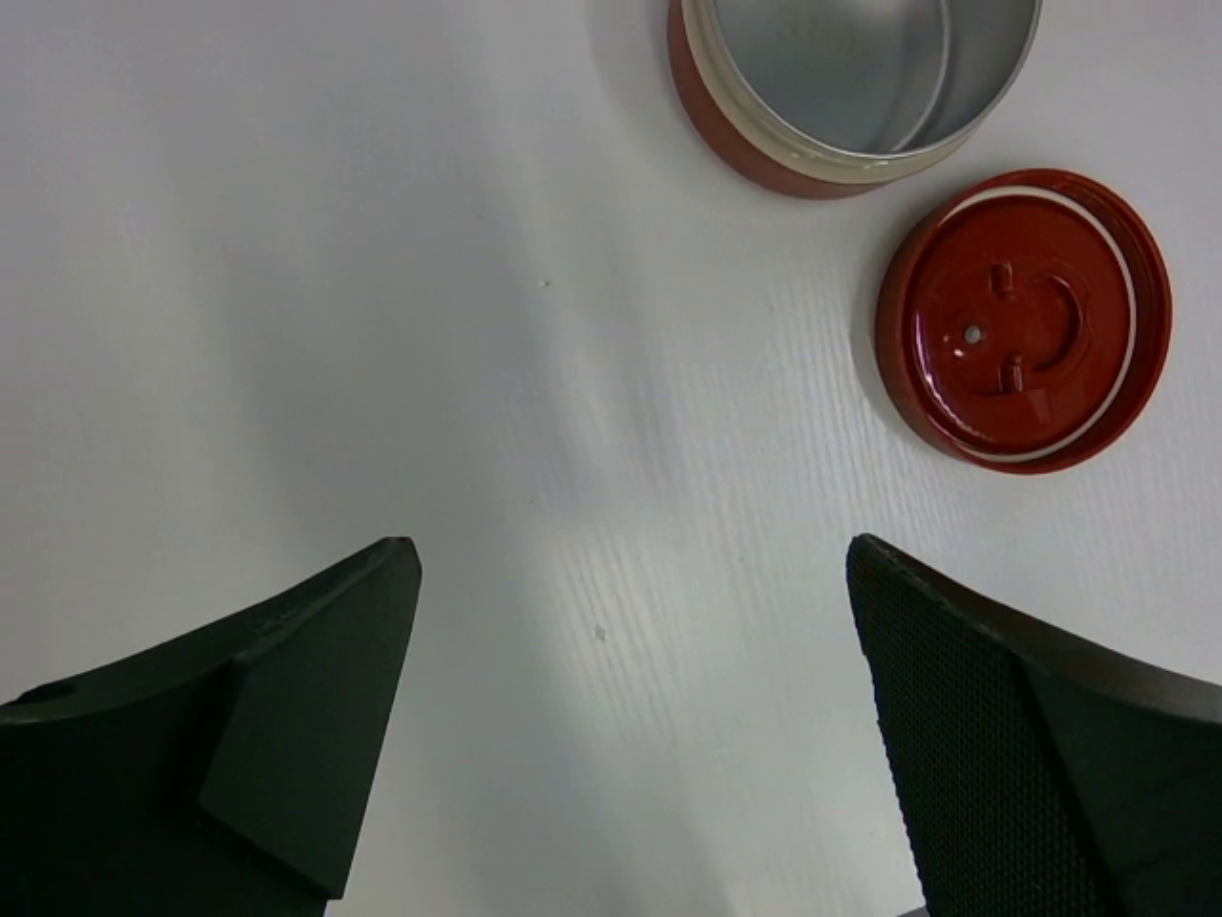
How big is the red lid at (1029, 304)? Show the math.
Actual size: about 11.6 cm
Opposite edges: (977, 463), (1073, 175)
Apparent size = sqrt((1073 - 977)^2 + (463 - 175)^2) = 304 px
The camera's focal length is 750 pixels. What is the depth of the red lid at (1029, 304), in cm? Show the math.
Depth = focal length * actual size / apparent size = 750 * 11.6 / 304 = 28.6 cm
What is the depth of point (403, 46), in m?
0.26
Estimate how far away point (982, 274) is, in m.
0.29
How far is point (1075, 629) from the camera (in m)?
0.32
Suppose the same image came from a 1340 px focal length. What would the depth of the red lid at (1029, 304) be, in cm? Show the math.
Depth = focal length * actual size / apparent size = 1340 * 11.6 / 304 = 51.1 cm
